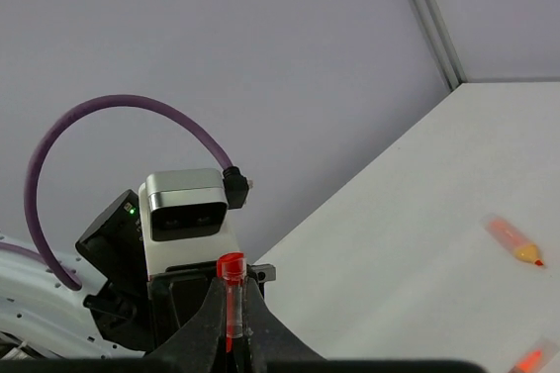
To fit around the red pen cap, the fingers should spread 11 millimetres.
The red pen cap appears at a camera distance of 142 millimetres.
